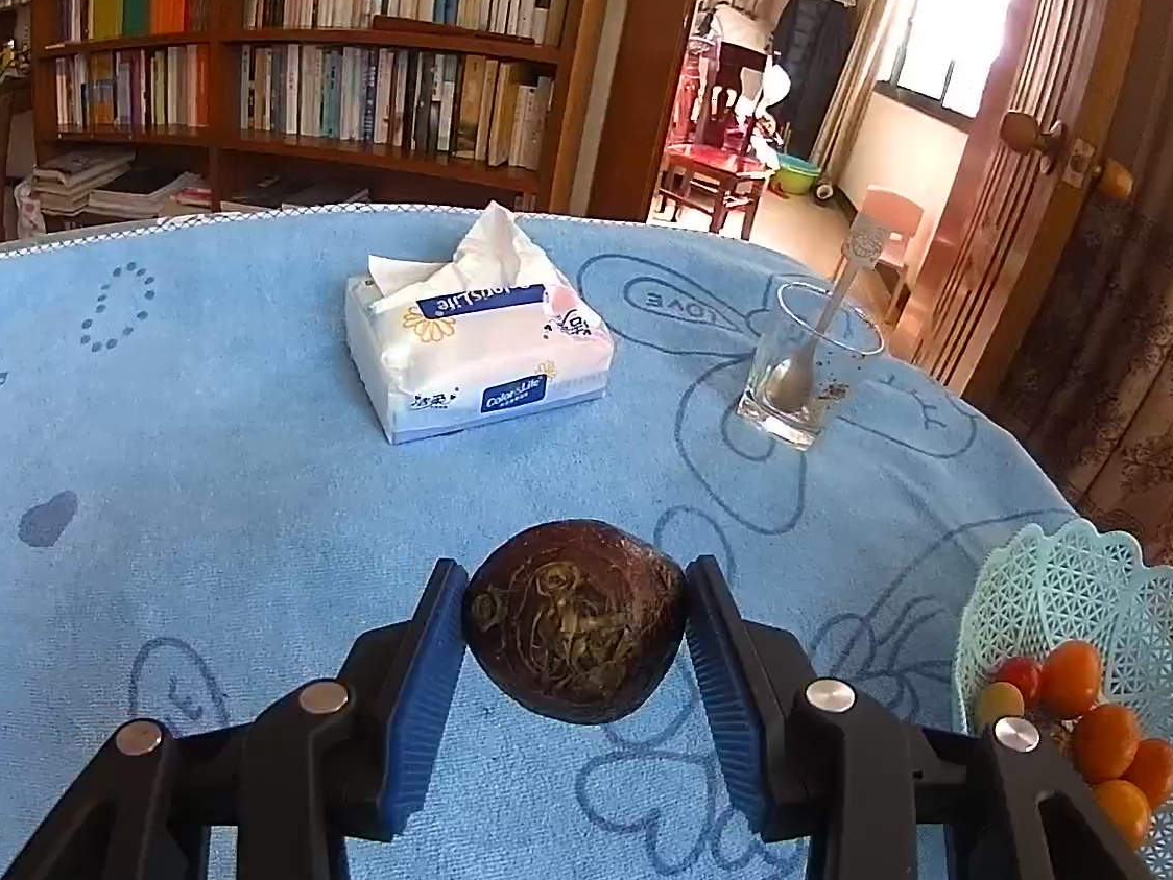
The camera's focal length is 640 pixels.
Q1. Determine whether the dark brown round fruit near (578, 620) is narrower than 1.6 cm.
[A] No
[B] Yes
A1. A

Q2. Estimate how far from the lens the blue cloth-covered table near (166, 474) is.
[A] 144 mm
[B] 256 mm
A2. B

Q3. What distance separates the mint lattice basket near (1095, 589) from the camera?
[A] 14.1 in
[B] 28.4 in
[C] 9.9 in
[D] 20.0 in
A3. C

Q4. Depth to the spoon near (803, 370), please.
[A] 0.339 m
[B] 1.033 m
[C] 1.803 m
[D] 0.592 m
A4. A

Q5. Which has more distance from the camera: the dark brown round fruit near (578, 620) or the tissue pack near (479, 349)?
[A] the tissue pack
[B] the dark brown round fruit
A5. A

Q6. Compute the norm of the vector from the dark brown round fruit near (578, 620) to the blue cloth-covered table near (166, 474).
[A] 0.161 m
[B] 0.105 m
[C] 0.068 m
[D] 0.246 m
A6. D

